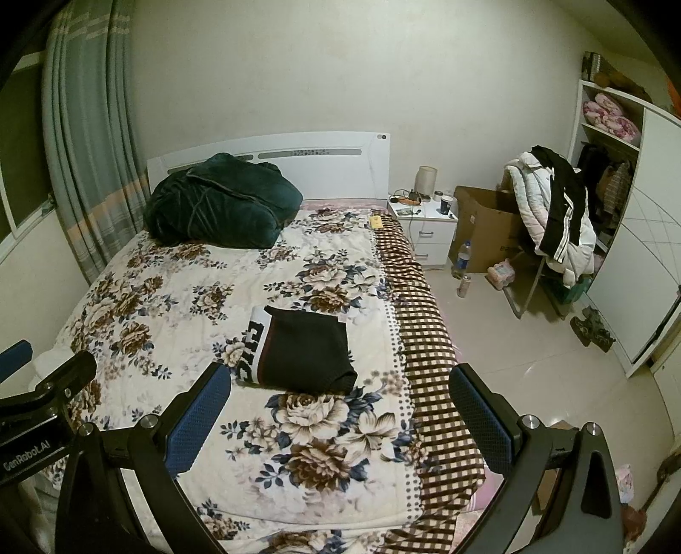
> the depth at the checked blanket at x=426, y=341? Reply in plain English.
In camera coordinates, the checked blanket at x=426, y=341 has a depth of 0.78 metres.
> I'd like the distance from the camera to the cardboard box at x=485, y=230. Reply in plain English.
Relative to the camera, the cardboard box at x=485, y=230 sits at a depth of 1.56 metres.
> For this image, is the nightstand at x=426, y=228 less than 0.8 metres away from the camera?
No.
> Tell me how far into the scene the spot at pixel x=256, y=202 sits, measured from the camera. Reply in plain English.
The camera sees the spot at pixel x=256, y=202 at a depth of 1.18 metres.
> how much further is the spot at pixel x=295, y=103 than the spot at pixel x=329, y=259 from the cam
Reply in plain English.
The camera's distance to the spot at pixel x=295, y=103 is greater than its distance to the spot at pixel x=329, y=259 by 0.21 metres.
> Give the 3D distance separating the nightstand at x=426, y=228 and the checked blanket at x=426, y=341. Reply in plain English.
The actual distance between the nightstand at x=426, y=228 and the checked blanket at x=426, y=341 is close to 1.03 metres.
